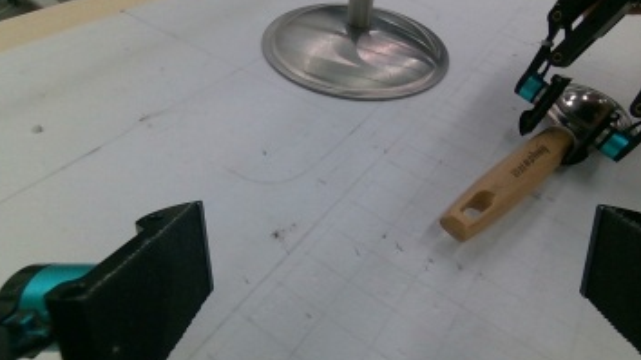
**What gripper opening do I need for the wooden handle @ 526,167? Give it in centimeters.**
2.1 centimetres.

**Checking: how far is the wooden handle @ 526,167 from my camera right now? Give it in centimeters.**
21.3 centimetres.

